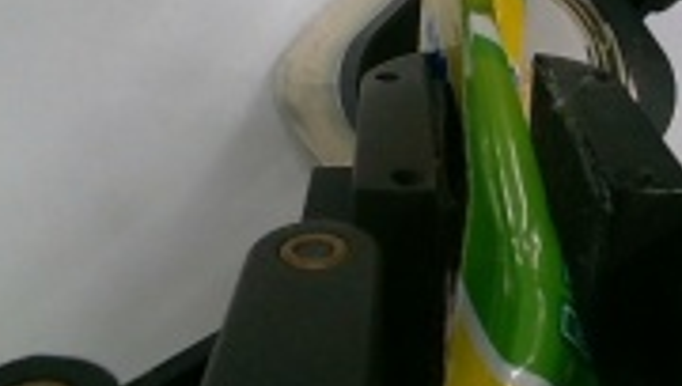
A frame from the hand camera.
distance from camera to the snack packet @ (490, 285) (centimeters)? About 8.2 cm.
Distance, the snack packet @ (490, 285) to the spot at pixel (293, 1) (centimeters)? About 19.1 cm.
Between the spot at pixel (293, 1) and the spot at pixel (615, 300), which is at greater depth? The spot at pixel (293, 1).
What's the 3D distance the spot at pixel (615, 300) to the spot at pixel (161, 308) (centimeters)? About 19.5 cm.
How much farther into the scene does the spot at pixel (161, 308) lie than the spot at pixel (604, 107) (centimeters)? About 16.4 cm.
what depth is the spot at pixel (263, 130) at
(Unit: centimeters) About 25.9 cm.
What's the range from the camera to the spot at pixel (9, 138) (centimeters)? About 23.6 cm.
